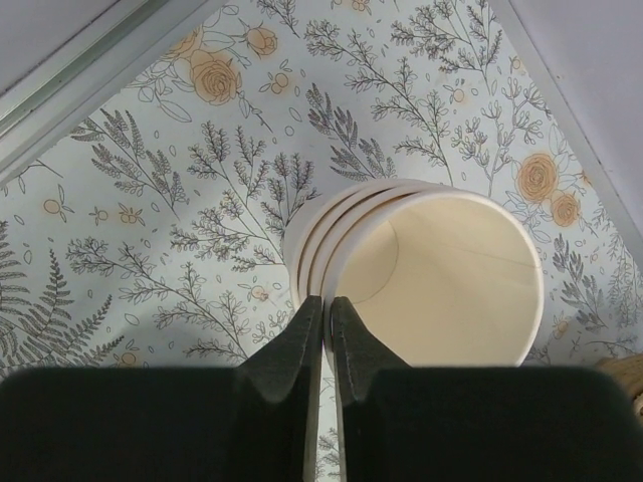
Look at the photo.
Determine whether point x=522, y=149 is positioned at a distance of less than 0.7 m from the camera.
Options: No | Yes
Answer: Yes
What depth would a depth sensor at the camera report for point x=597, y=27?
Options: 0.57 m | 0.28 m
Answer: 0.28 m
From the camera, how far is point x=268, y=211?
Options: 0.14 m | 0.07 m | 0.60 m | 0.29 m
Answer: 0.29 m
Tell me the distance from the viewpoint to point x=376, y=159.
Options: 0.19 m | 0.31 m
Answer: 0.31 m
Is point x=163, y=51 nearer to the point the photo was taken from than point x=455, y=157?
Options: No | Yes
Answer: Yes
